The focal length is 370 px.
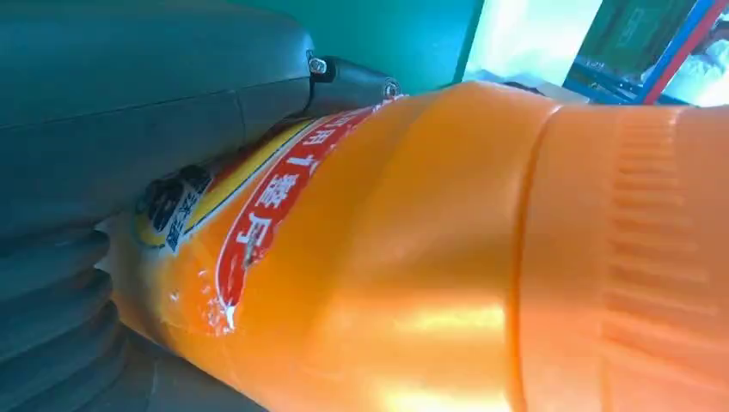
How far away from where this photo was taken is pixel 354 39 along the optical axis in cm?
46.8

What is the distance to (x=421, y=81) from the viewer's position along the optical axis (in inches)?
24.38

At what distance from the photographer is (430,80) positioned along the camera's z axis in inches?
24.96
